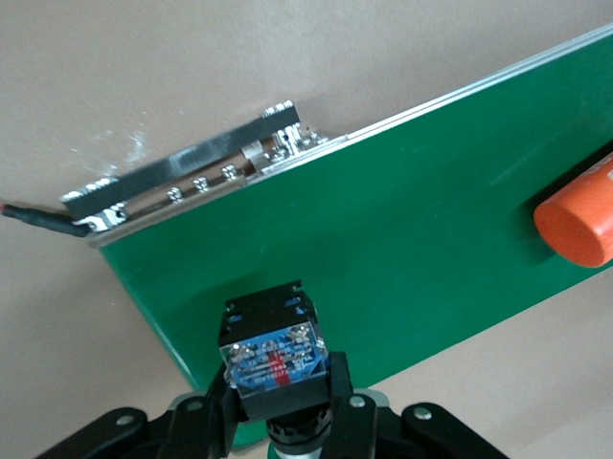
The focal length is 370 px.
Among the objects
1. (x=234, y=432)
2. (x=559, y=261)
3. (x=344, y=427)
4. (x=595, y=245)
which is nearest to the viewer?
(x=344, y=427)

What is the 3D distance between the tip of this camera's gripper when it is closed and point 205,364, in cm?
6.6

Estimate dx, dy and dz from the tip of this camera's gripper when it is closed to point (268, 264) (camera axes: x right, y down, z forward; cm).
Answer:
(-1.1, -4.6, 3.1)

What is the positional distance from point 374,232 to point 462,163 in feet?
0.199

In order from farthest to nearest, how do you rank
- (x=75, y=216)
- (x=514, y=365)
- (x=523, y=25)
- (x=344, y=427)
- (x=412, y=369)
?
(x=514, y=365) → (x=412, y=369) → (x=523, y=25) → (x=75, y=216) → (x=344, y=427)

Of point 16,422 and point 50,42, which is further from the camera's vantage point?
point 16,422

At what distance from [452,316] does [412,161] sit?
0.338 feet

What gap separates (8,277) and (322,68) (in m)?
0.240

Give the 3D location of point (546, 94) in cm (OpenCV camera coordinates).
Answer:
(12.9, -7.6, 20.1)

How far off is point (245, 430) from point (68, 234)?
16.4 cm

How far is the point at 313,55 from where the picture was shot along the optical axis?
0.234 metres

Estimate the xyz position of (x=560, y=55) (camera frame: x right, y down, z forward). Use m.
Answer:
(0.134, -0.095, 0.197)

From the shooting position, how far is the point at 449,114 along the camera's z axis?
0.192m

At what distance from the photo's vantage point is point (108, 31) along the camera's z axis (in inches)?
8.07

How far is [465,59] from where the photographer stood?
10.16 inches

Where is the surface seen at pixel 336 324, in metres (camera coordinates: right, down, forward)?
(0.016, 0.053, 0.215)

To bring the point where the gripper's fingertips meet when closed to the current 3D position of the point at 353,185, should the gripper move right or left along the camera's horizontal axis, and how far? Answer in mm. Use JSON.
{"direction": "right", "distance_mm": 33}

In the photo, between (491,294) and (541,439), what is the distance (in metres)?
0.303

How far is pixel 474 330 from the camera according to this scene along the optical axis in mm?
237

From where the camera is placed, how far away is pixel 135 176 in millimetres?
175

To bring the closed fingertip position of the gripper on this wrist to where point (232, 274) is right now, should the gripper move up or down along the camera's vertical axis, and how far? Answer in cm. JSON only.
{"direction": "up", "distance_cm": 4.1}

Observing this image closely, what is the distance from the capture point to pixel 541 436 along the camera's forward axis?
0.412 meters

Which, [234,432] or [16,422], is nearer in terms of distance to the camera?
[234,432]

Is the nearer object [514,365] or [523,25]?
[523,25]

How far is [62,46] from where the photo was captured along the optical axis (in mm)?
202

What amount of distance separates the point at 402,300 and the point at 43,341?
0.240m

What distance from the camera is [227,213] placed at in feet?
0.600
